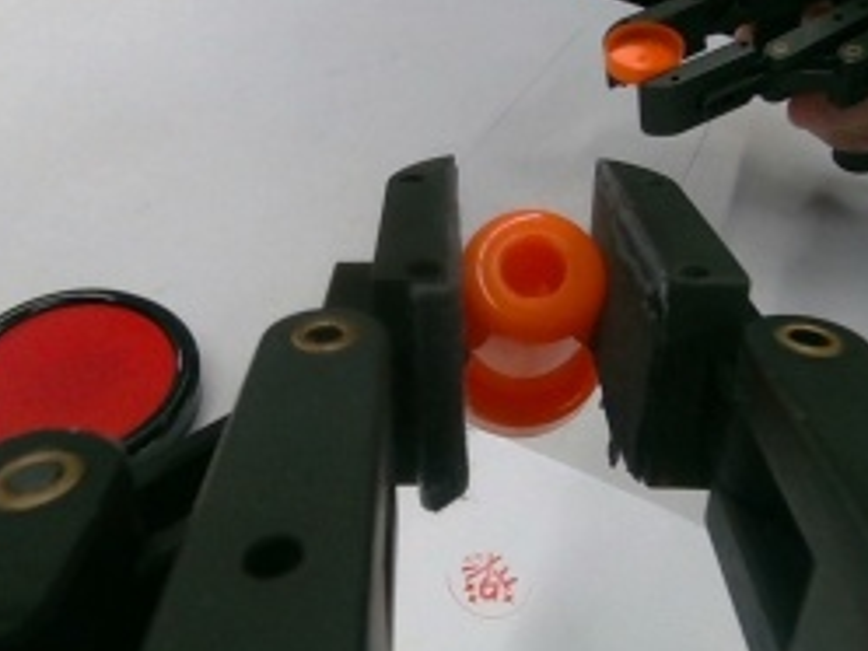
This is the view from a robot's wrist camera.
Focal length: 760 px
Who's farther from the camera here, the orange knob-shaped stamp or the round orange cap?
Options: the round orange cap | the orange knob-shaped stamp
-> the round orange cap
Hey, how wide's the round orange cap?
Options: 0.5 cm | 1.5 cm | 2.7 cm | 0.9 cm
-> 2.7 cm
